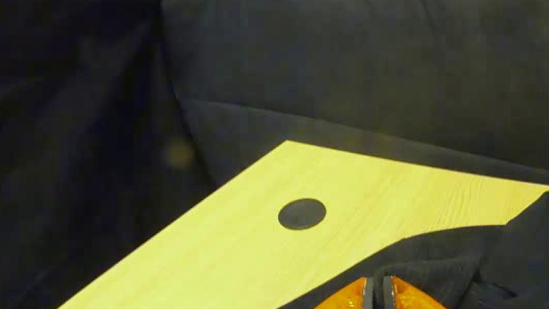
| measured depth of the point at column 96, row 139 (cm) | 71.0 |
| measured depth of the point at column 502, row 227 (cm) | 23.5 |
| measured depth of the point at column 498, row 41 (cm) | 32.6 |
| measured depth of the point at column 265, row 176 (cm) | 41.4 |
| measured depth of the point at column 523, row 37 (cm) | 29.9 |
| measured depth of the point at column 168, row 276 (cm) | 28.4 |
